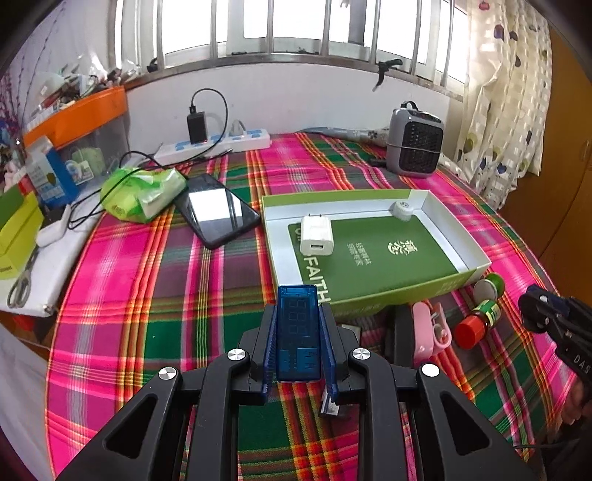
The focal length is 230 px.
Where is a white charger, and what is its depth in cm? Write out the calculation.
Pixel: (316, 235)
Opposite edges: (300, 236), (333, 236)
Apparent size = 333 - 300 = 33 px
Real size: about 3.2 cm
Distance from the camera = focal length * real size / apparent size = 230 * 3.2 / 33 = 22.3 cm
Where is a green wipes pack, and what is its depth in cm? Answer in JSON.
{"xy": [142, 194], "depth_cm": 23.7}
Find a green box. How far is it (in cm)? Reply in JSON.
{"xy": [407, 296], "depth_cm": 17.3}
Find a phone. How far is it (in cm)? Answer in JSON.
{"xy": [218, 214], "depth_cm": 26.3}
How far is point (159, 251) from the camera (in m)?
0.231
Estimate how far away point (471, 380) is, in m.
0.133
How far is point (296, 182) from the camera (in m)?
0.338
